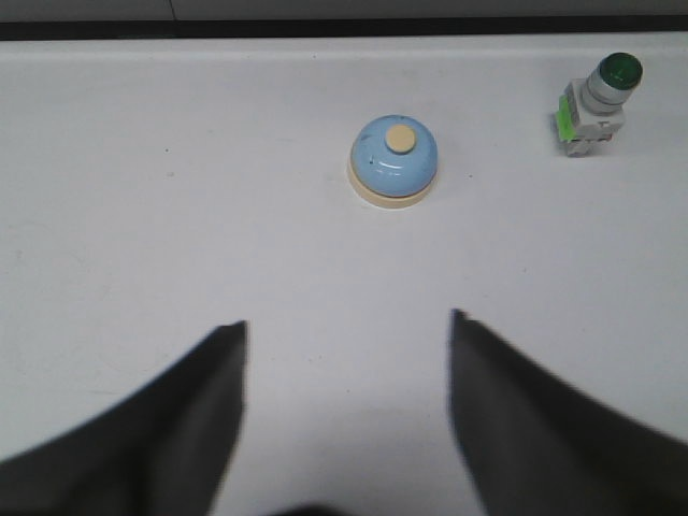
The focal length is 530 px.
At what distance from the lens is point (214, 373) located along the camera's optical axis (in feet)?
0.306

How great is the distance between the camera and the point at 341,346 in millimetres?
331

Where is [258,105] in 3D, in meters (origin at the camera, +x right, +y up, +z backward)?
(-0.064, 0.095, -0.391)

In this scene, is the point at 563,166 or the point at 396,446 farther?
the point at 563,166

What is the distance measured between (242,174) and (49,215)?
127 mm

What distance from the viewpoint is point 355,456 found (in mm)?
309

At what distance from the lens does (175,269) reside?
34.2 cm

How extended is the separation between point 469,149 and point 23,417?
1.095 ft

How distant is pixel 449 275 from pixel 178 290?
177 millimetres

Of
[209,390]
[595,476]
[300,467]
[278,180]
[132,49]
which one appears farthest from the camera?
[132,49]

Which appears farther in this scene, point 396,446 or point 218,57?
point 218,57

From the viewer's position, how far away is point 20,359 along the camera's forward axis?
31.6 centimetres

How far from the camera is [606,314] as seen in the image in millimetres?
349

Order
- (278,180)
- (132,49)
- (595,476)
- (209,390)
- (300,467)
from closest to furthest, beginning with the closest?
1. (595,476)
2. (209,390)
3. (300,467)
4. (278,180)
5. (132,49)

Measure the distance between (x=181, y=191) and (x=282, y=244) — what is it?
7.9 centimetres

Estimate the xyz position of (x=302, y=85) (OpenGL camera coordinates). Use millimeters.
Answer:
(-32, 113, -401)

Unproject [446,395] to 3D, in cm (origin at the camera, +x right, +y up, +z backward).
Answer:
(6.2, -9.9, -32.4)

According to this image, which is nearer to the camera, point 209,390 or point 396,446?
point 209,390

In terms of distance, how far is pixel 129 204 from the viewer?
0.356m

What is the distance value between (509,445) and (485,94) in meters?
0.359

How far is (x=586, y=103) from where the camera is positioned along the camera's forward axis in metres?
0.345

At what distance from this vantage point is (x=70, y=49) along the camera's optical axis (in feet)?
1.303

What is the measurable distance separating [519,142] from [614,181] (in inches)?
2.86
